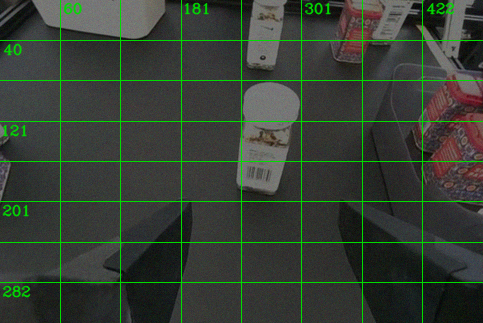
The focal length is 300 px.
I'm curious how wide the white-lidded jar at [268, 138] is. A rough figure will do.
around 4 centimeters

